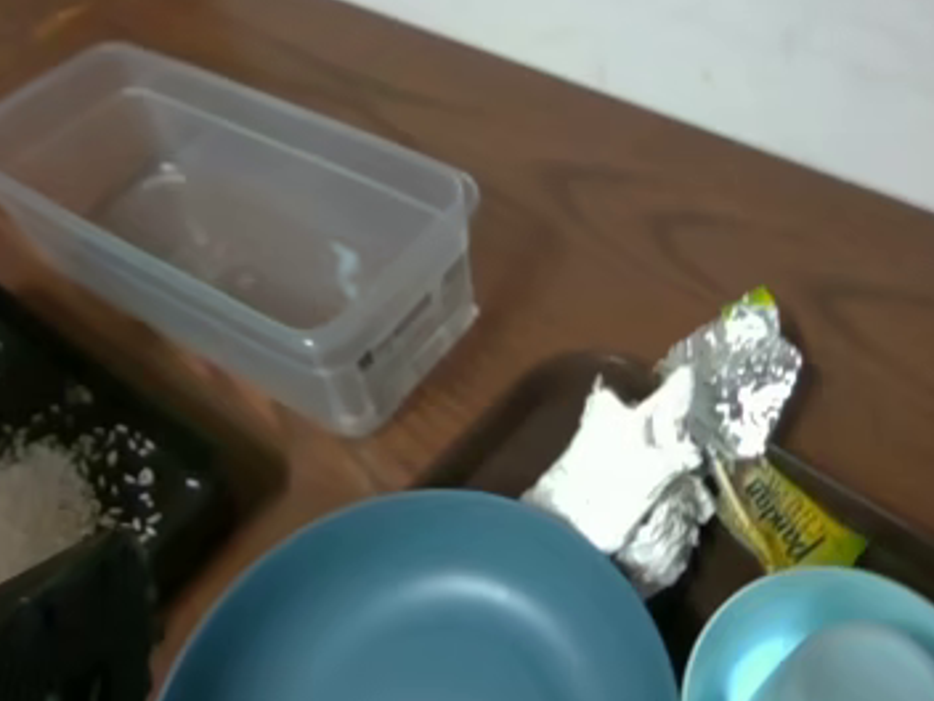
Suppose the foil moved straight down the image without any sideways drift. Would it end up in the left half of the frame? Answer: No
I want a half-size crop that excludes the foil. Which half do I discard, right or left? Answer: Right
